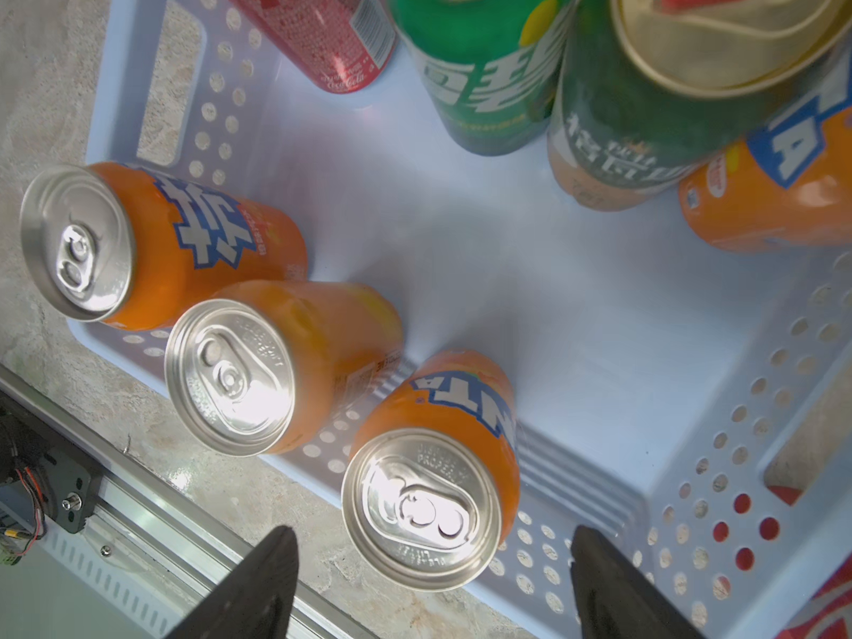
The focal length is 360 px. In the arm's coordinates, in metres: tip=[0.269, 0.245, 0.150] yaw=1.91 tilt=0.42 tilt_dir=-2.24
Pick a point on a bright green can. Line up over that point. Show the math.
Bright green can: pixel (486, 47)
Where the gripper would land: (450, 499)
Gap right in the image ~ 0.009 m
Gap up in the image ~ 0.130 m
Image right, in the arm's axes = (cos(yaw), sin(yaw)) = (cos(1.91), sin(1.91)) = (-0.333, 0.943)
Image up, in the arm's axes = (-sin(yaw), cos(yaw)) = (-0.943, -0.333)
Move = gap right * image right + gap up * image up = 0.009 * (-0.333, 0.943) + 0.130 * (-0.943, -0.333) = (-0.126, -0.035) m
Goal = tip + move = (0.269, 0.245) + (-0.126, -0.035) = (0.143, 0.210) m
Length of the move = sqrt((-0.126)**2 + (-0.035)**2) = 0.131 m
Lined up to begin with (within 0.02 m)? 0.131 >= 0.02, so no
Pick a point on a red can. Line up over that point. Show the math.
Red can: pixel (337, 36)
Where the gripper would land: (450, 499)
Gap right in the image ~ -0.067 m
Gap up in the image ~ 0.174 m
Image right, in the arm's axes = (cos(yaw), sin(yaw)) = (cos(1.91), sin(1.91)) = (-0.333, 0.943)
Image up, in the arm's axes = (-sin(yaw), cos(yaw)) = (-0.943, -0.333)
Move = gap right * image right + gap up * image up = -0.067 * (-0.333, 0.943) + 0.174 * (-0.943, -0.333) = (-0.142, -0.121) m
Goal = tip + move = (0.269, 0.245) + (-0.142, -0.121) = (0.127, 0.124) m
Length of the move = sqrt((-0.142)**2 + (-0.121)**2) = 0.187 m
Lined up to begin with (within 0.02 m)? 0.187 >= 0.02, so no
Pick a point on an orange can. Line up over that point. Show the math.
Orange can: pixel (138, 240)
Where the gripper would land: (450, 499)
Gap right in the image ~ -0.118 m
Gap up in the image ~ 0.080 m
Image right, in the arm's axes = (cos(yaw), sin(yaw)) = (cos(1.91), sin(1.91)) = (-0.333, 0.943)
Image up, in the arm's axes = (-sin(yaw), cos(yaw)) = (-0.943, -0.333)
Move = gap right * image right + gap up * image up = -0.118 * (-0.333, 0.943) + 0.080 * (-0.943, -0.333) = (-0.036, -0.138) m
Goal = tip + move = (0.269, 0.245) + (-0.036, -0.138) = (0.233, 0.107) m
Length of the move = sqrt((-0.036)**2 + (-0.138)**2) = 0.143 m
Lined up to begin with (within 0.02 m)? 0.143 >= 0.02, so no
